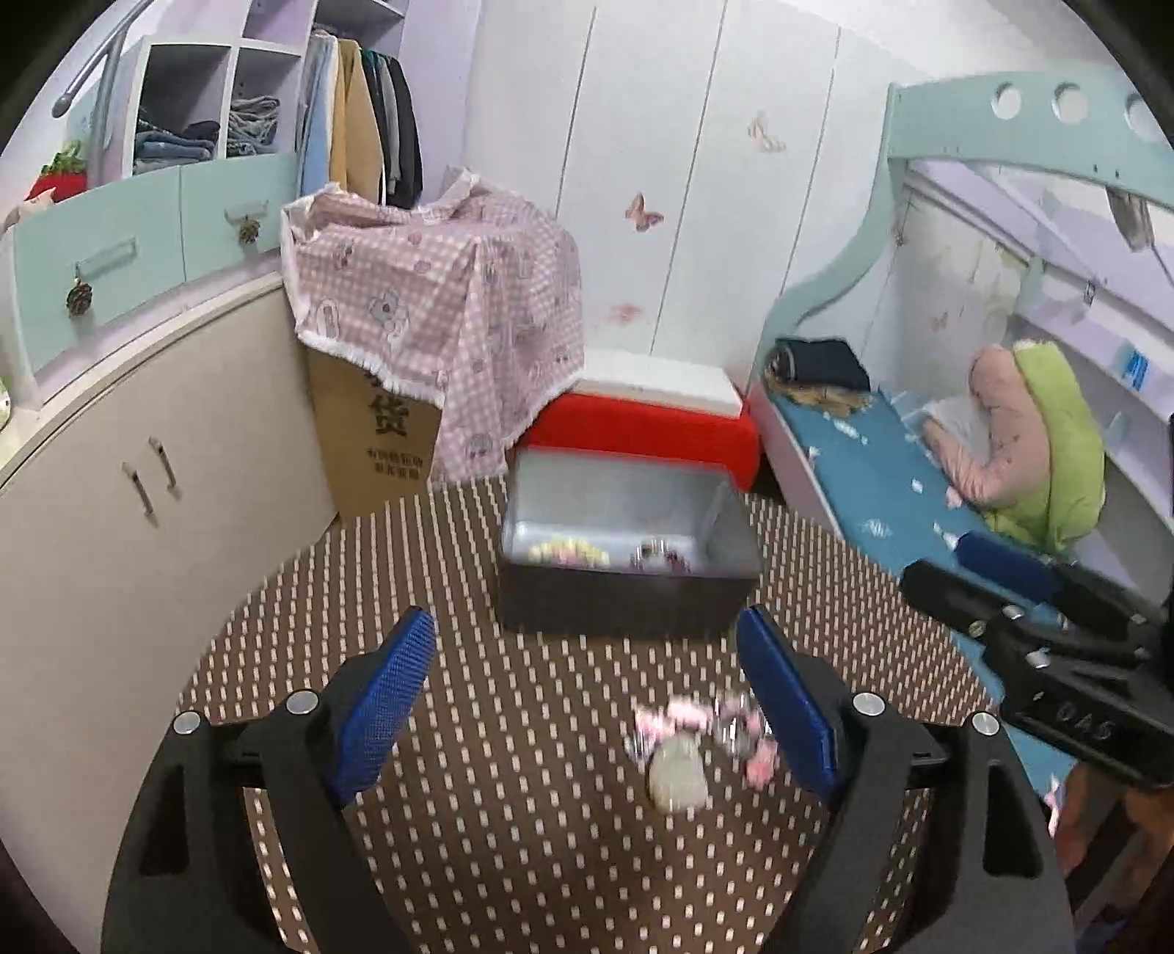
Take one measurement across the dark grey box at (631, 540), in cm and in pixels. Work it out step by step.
Real span ≈ 11.3 cm
Edges: (626, 634), (637, 458)
Span in the image = sqrt((637 - 626)^2 + (634 - 458)^2) = 176 px
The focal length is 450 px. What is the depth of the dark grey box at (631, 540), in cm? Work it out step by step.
Depth = focal length * real span / span in the image = 450 * 11.3 / 176 = 28.9 cm
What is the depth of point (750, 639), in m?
0.103
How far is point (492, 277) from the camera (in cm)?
77.3
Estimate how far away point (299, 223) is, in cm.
68.2
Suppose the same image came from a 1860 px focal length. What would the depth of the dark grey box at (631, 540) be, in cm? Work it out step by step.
Depth = focal length * real span / span in the image = 1860 * 11.3 / 176 = 119.4 cm
